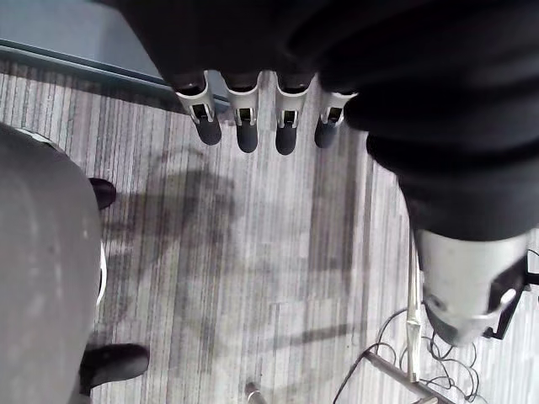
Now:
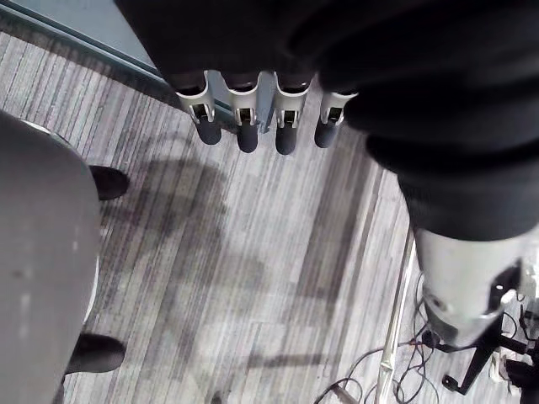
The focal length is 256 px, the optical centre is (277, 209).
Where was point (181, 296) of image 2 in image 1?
[193, 292]
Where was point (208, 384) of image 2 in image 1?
[238, 371]
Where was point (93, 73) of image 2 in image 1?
[56, 87]
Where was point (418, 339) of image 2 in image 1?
hidden
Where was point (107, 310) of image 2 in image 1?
[122, 318]
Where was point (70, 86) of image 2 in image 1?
[36, 104]
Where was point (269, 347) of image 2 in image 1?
[292, 325]
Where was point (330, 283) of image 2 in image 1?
[341, 252]
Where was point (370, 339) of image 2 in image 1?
[393, 301]
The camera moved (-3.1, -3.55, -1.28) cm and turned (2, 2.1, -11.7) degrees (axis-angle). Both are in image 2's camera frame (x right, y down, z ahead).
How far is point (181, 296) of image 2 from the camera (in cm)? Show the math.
In image 1: (193, 292)
Lens distortion: small
Corrected for the turn = (193, 292) rotated by (-2, -2.1, 11.7) degrees = (165, 283)
Parallax in x = 165 - 181 = -16 px
Pixels from centre = 165 - 277 = -112 px
Depth = (focal length * move right - pixels from centre * move ahead) / parallax = (256 * (-3.1) - (-112) * (-1.28)) / (-16) = (-793.6 - 143.36) / (-16) = -936.96 / (-16) = 58.6 cm
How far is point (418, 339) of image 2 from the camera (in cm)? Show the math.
In image 1: hidden, so can't triangulate
Estimated depth ~ 95.7 cm
